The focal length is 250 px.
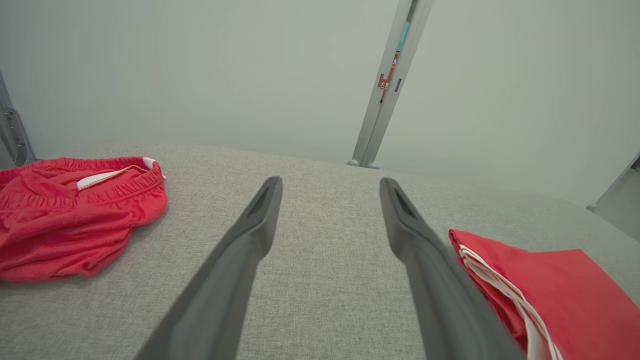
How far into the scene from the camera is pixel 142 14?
0.532 meters

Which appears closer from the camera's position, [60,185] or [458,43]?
[60,185]

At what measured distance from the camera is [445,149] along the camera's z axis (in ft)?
2.511

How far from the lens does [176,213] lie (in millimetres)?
257

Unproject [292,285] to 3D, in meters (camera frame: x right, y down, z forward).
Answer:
(-0.023, 0.100, 0.213)

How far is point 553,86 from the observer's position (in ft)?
2.226

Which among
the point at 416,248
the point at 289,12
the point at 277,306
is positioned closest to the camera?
the point at 416,248

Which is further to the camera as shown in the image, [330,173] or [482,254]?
[330,173]

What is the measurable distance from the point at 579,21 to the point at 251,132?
92.4 cm

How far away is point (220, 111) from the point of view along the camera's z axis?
660mm

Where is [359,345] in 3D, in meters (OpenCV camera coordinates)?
(0.031, 0.133, 0.183)

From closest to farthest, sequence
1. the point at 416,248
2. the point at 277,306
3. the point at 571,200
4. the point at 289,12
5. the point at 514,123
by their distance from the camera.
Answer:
the point at 416,248
the point at 277,306
the point at 289,12
the point at 514,123
the point at 571,200

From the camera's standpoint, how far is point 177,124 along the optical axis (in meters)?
0.669

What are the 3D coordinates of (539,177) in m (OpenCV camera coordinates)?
(0.784, 0.020, 0.845)

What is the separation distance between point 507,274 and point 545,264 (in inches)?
2.80

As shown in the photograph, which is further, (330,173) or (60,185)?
(330,173)

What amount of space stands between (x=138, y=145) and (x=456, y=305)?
0.453 meters

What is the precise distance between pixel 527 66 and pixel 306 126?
0.630 metres

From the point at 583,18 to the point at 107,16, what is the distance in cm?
117.4

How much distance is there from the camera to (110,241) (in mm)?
192

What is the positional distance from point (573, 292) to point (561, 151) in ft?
2.671

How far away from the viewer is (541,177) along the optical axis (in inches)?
33.38

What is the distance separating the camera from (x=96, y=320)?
162 mm
